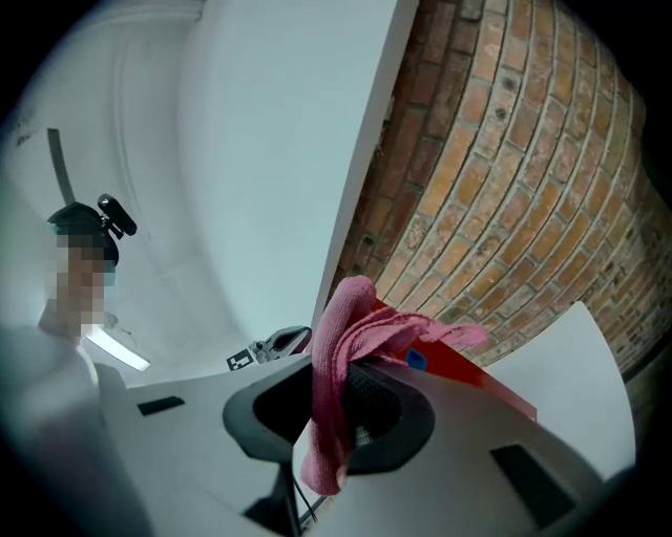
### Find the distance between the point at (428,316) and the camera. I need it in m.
It's roughly 0.483 metres from the lens.

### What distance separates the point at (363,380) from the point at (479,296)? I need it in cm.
~48.8 centimetres

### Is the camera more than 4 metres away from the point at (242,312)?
no

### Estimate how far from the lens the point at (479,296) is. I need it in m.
Roughly 0.352 metres.

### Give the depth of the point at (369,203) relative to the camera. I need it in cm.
The depth is 43.3 centimetres.

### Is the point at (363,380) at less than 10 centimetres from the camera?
yes

